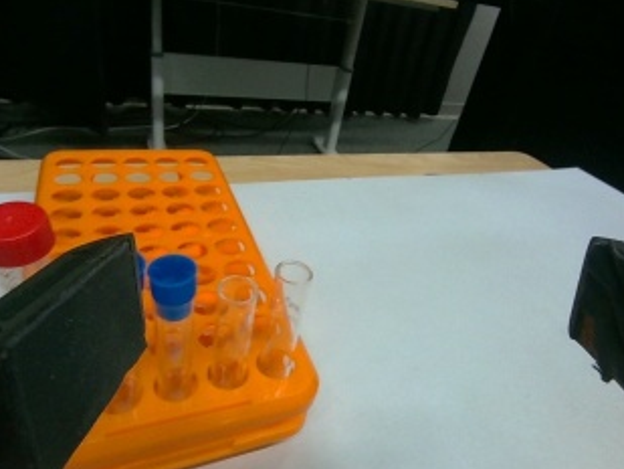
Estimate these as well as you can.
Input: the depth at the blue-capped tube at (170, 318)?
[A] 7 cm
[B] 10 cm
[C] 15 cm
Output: C
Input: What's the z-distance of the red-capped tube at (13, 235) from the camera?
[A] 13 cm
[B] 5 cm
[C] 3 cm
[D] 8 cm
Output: A
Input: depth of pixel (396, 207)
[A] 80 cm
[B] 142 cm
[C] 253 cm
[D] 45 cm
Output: D
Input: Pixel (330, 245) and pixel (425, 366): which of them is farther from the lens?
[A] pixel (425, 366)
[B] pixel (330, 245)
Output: B
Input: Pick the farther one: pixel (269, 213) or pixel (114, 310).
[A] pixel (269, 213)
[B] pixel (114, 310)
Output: A
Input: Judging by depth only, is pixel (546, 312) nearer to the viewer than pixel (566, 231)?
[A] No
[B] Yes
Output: B
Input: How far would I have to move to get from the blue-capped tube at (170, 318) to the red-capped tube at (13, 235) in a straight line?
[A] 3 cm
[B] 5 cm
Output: B
